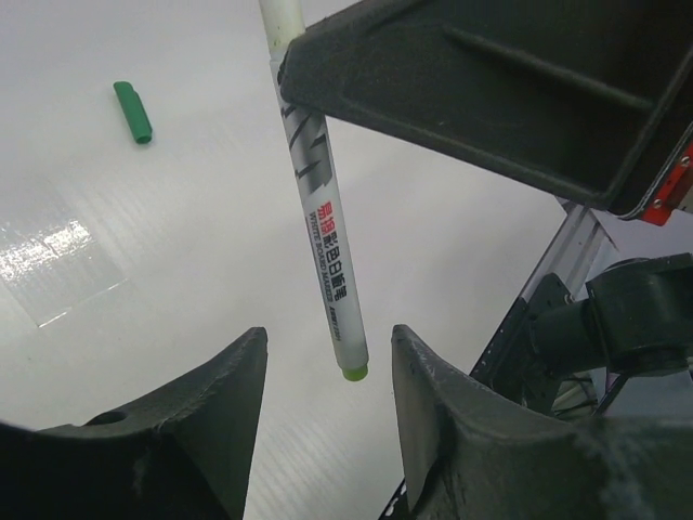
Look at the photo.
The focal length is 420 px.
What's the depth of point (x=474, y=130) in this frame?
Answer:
3.8 inches.
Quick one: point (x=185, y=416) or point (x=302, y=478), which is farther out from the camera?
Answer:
Point (x=302, y=478).
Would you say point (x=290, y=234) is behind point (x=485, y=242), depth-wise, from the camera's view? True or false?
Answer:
False.
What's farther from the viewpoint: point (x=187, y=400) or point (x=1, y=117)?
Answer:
Point (x=1, y=117).
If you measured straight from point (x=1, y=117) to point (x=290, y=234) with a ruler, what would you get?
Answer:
7.2 inches.
